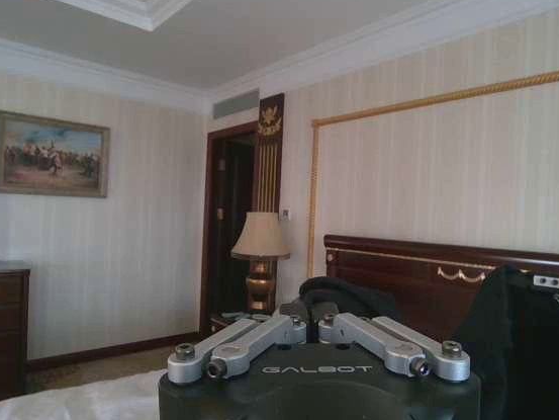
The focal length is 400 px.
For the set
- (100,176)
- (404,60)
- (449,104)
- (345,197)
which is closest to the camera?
(449,104)

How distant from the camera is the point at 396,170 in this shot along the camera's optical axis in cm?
229.5

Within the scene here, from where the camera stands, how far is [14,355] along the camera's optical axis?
255.8cm

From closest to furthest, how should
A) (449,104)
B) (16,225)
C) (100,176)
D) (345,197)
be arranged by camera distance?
(449,104) < (345,197) < (16,225) < (100,176)

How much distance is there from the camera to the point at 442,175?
2.083 meters

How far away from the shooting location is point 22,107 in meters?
2.970

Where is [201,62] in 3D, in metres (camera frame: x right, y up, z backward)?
(-0.615, 1.166, -3.173)

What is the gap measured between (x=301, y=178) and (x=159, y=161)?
1.489 m

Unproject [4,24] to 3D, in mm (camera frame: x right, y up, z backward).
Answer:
(-1800, 1211, -2632)

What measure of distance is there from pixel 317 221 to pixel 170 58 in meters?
1.707

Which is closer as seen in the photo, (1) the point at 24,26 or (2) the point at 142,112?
(1) the point at 24,26

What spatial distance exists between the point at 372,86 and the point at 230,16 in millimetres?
955

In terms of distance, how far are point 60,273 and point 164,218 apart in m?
0.971

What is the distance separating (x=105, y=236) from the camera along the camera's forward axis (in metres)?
3.372

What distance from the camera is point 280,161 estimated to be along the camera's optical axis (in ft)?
10.150

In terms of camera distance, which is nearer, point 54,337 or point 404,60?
point 404,60

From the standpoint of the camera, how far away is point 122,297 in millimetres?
3466

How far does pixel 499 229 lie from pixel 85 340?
3.159 m

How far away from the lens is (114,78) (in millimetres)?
3391

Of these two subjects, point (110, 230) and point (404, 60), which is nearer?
point (404, 60)

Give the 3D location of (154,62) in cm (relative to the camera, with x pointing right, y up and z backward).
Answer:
(-99.6, 117.3, -319.0)

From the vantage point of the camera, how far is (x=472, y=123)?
6.491 ft

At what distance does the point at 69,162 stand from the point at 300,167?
1839 mm
